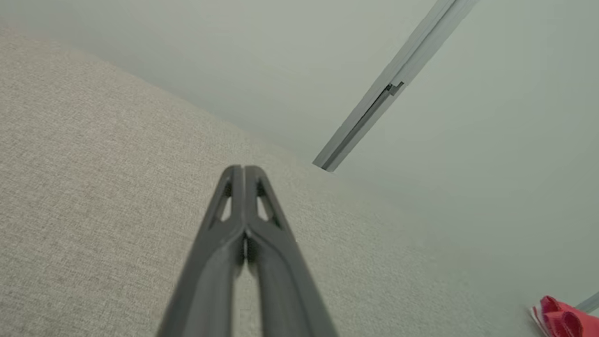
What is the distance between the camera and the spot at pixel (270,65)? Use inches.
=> Depth: 27in.
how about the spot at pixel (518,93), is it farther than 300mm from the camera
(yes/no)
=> yes
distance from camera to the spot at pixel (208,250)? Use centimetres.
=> Close to 8cm.
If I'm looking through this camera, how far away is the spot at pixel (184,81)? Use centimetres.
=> Around 67cm.
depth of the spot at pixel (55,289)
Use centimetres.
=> Estimated at 17cm.
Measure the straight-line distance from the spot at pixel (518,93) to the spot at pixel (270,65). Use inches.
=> Straight line: 21in.
